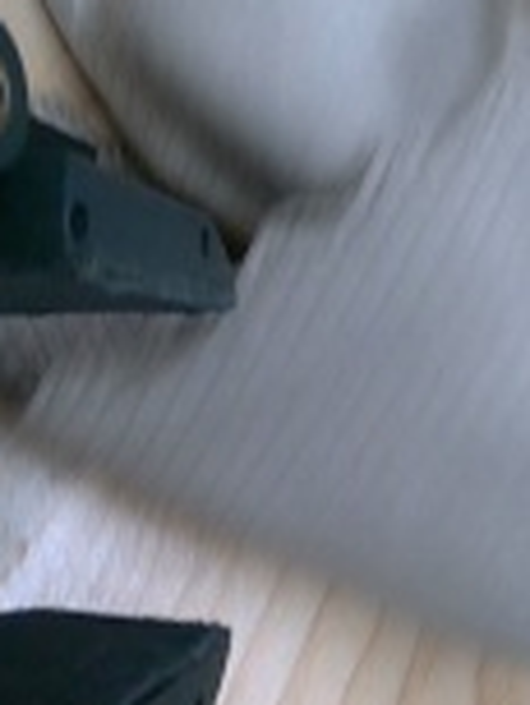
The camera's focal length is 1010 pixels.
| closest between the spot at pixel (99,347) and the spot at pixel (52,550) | the spot at pixel (99,347) |
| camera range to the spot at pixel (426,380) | 0.097 m |
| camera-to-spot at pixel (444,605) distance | 0.110 m |
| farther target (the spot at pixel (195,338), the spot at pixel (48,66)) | the spot at pixel (48,66) |
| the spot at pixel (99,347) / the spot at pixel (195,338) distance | 0.011 m |
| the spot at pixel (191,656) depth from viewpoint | 0.084 m |
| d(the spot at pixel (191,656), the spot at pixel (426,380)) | 0.034 m |
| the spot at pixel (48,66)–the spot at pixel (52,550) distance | 0.058 m |
